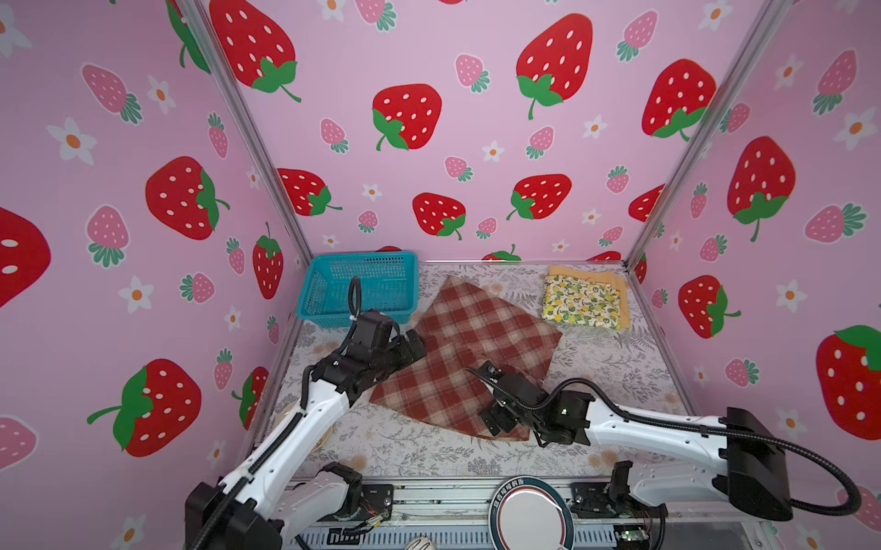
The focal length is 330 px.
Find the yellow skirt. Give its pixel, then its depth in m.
(608, 278), 1.182 m
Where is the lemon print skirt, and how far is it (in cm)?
(591, 304), 107.9 cm
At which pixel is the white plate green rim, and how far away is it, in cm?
(527, 513), 73.6 cm
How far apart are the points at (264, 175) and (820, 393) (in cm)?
137.2
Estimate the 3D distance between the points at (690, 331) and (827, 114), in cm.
55.3
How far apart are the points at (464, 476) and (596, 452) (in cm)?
33.1
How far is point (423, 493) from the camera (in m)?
0.771
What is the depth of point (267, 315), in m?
0.996
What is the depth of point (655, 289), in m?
1.137
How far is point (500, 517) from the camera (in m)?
0.729
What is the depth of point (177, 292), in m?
0.676
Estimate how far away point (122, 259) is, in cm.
55.7
